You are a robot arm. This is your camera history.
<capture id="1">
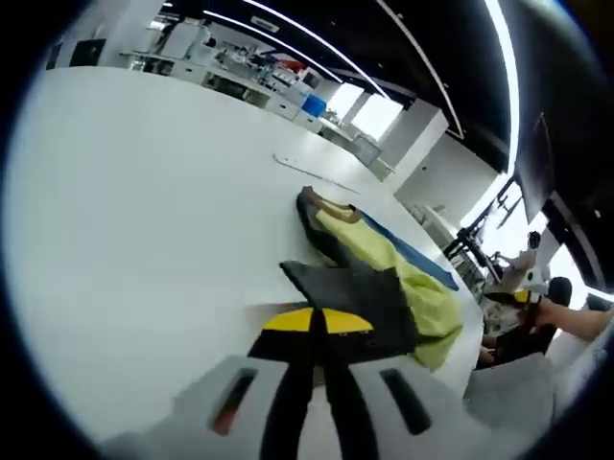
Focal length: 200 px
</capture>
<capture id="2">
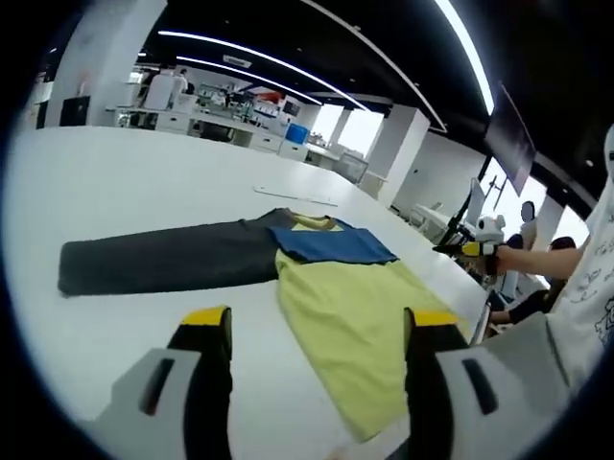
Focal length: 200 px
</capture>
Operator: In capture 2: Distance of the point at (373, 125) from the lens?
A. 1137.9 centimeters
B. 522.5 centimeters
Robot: B
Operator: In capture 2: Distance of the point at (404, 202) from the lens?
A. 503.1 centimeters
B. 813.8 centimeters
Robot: A
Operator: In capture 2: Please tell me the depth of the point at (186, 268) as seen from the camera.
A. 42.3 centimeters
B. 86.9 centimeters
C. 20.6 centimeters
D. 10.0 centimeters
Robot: C
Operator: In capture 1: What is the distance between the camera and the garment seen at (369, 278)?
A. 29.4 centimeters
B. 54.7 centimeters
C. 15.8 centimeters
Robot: C
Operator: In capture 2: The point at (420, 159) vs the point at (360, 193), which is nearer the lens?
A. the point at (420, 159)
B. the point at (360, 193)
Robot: B
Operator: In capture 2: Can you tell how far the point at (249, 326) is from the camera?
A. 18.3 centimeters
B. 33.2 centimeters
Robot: A
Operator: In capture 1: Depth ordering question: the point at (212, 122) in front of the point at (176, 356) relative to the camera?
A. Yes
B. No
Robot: B
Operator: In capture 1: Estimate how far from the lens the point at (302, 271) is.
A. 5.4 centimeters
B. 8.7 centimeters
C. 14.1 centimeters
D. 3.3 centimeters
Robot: C
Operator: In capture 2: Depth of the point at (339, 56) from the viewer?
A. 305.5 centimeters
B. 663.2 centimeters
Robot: A
